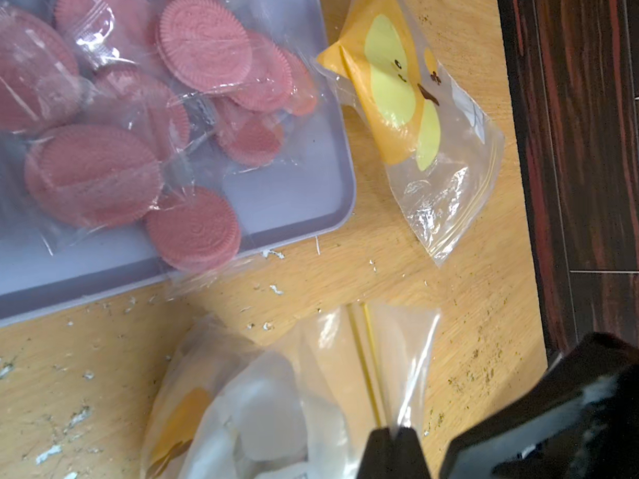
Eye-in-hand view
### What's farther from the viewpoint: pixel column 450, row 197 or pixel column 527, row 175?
Pixel column 527, row 175

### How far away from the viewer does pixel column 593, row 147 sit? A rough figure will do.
About 18 inches

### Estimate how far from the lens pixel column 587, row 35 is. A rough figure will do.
About 17 inches

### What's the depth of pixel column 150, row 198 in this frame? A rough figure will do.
About 8 inches

